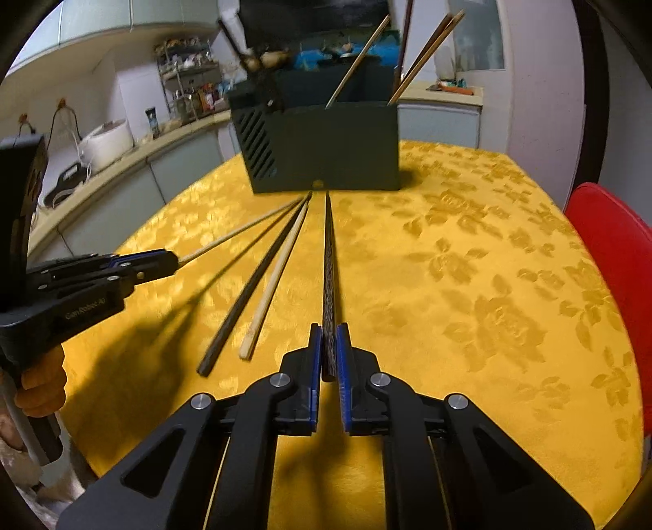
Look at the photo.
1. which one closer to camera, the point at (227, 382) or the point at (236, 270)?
the point at (227, 382)
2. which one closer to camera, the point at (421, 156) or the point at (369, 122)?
the point at (369, 122)
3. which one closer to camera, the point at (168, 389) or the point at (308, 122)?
the point at (168, 389)
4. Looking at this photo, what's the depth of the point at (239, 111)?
approx. 260 millimetres
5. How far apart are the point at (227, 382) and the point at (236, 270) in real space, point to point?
approx. 110 millimetres
